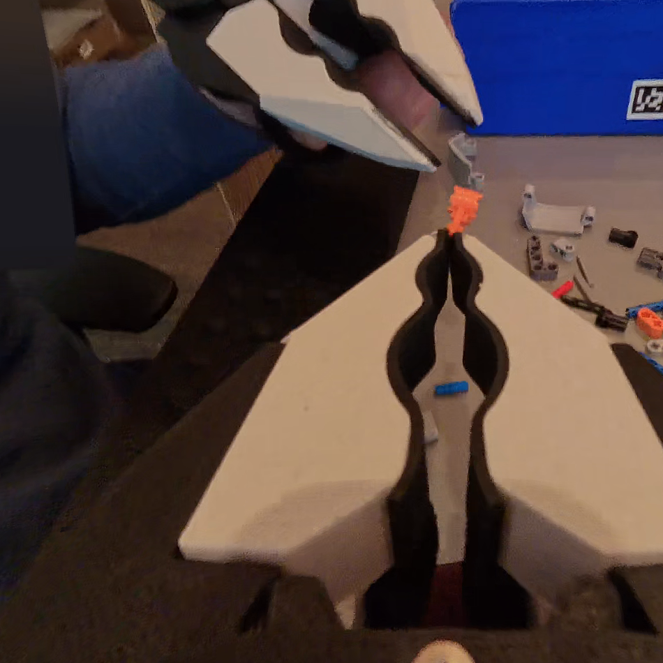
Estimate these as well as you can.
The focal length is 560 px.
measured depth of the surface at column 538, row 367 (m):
0.085
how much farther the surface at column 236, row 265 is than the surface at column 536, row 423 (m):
0.252
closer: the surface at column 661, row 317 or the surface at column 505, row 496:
surface at column 505, row 496
